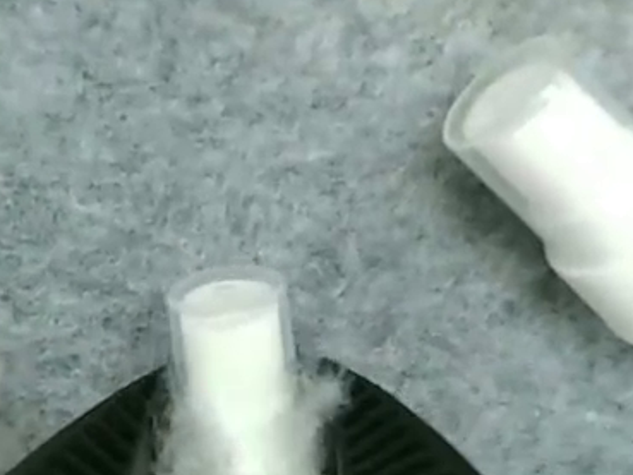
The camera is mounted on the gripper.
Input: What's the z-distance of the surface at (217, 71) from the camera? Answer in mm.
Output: 106 millimetres.
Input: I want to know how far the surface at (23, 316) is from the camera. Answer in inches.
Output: 4.5 inches.
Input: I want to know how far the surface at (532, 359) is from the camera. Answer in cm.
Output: 12.7 centimetres.
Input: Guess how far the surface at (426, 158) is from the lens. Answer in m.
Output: 0.114 metres.
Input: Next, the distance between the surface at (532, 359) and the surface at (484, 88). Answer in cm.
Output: 4.6 centimetres.
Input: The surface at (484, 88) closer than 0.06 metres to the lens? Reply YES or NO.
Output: NO.
